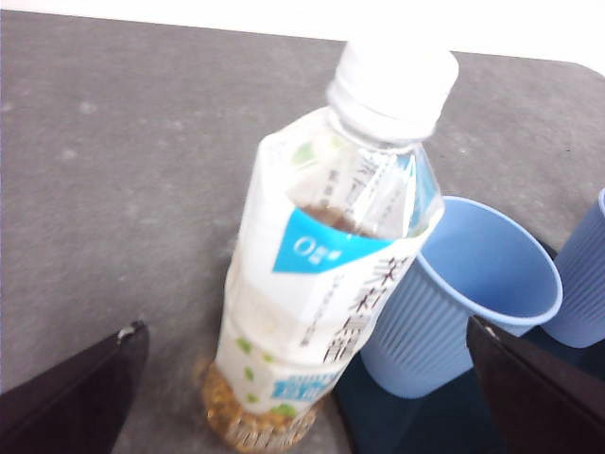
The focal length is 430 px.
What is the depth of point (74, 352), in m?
0.251
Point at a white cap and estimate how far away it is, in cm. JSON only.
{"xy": [389, 89], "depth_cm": 11.1}
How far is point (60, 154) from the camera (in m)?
0.361
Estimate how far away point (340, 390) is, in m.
0.268
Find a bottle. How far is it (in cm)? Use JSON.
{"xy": [343, 208], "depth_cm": 12.6}
